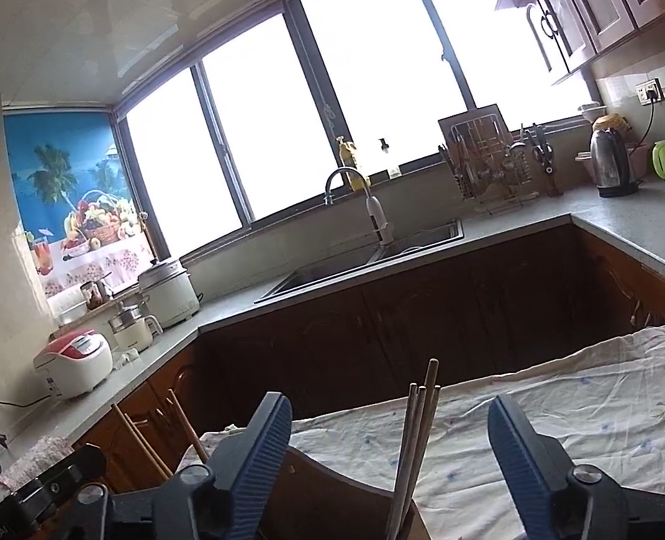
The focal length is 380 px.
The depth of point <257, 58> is 189.0 cm.
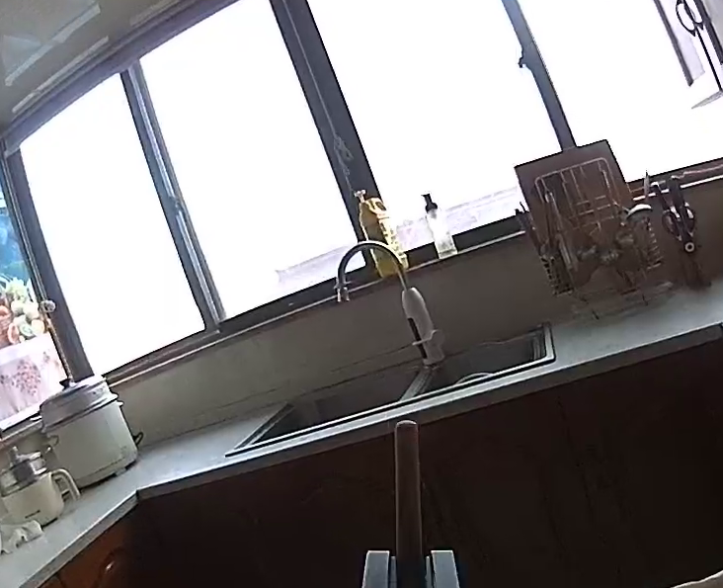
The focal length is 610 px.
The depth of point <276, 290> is 209.7 cm.
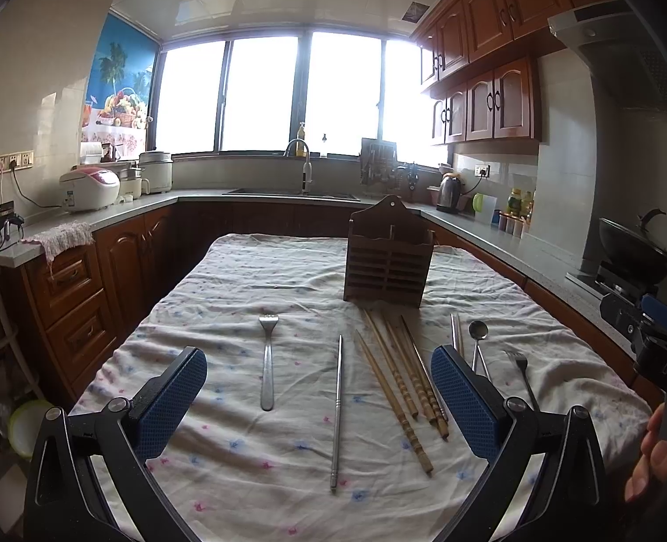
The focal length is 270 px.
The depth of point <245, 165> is 186.8 cm.
